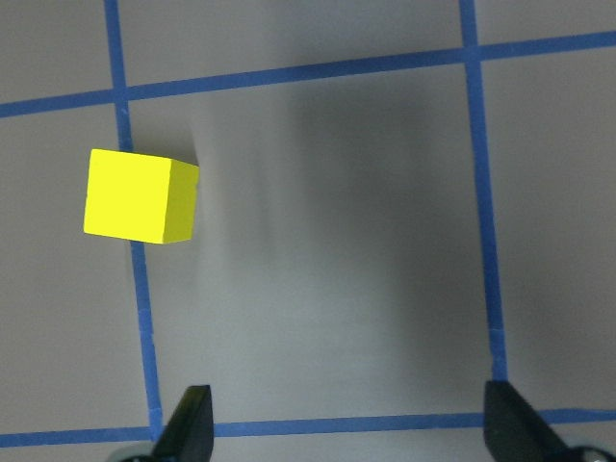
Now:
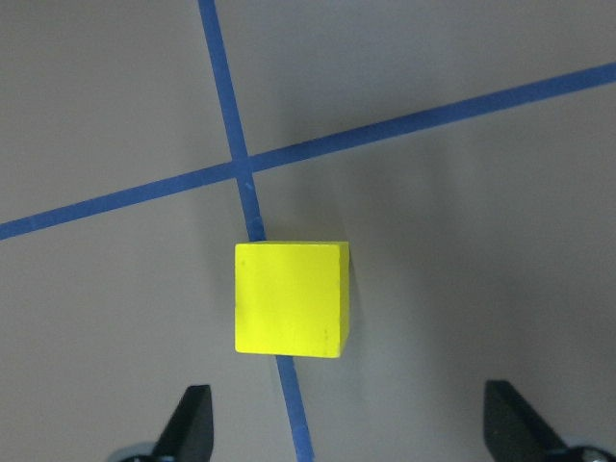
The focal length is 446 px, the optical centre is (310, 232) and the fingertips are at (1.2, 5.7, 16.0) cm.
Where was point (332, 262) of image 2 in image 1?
[163, 170]
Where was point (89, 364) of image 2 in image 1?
out of view
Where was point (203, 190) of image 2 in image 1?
[86, 109]
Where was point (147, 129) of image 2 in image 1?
[44, 53]
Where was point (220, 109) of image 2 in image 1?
[108, 44]
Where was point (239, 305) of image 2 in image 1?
[89, 196]
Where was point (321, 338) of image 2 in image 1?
[149, 227]
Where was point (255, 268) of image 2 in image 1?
[104, 168]
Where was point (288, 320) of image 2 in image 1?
[124, 211]
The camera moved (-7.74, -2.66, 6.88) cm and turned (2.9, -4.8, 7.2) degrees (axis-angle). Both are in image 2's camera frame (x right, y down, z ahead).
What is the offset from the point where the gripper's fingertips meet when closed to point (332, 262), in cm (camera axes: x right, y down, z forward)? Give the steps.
In image 1: (163, 170)
Lens distortion: small
With the camera's turn undone = (163, 170) rotated by (-2.9, 4.8, -7.2) degrees = (199, 210)
Shift in x = 199 - 332 = -133 px
Pixels from centre = 199 - 310 = -111 px
Depth = (focal length · move right - pixels from centre · move ahead) / shift = (446 · (-7.74) - (-111) · 6.88) / (-133) = (-3452.04 - (-763.68)) / (-133) = -2688.36 / (-133) = 20.2 cm
Right of the camera = (x - centre x) · depth / focal length = (332 - 310) · 20.2 / 446 = 1.0 cm
Down from the camera = (y - centre y) · depth / focal length = (262 - 232) · 20.2 / 446 = 1.4 cm
From the fingertips = (right, down, depth) - fingertips = (1.0, 1.4, 20.2) - (1.2, 5.7, 16.0) = (-0.2, -4.3, 4.2) cm
Between the fingers? no
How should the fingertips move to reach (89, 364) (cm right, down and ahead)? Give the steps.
In image 1: out of view, so can't triangulate
Depth ≈ 27.6 cm
Right of the camera = (x - centre x) · depth / focal length = (89 - 310) · 27.6 / 446 = -13.7 cm
Down from the camera = (y - centre y) · depth / focal length = (364 - 232) · 27.6 / 446 = 8.2 cm
From the fingertips = (right, down, depth) - fingertips = (-13.7, 8.2, 27.6) - (1.2, 5.7, 16.0) = (-14.9, 2.5, 11.6) cm
Between the fingers? no
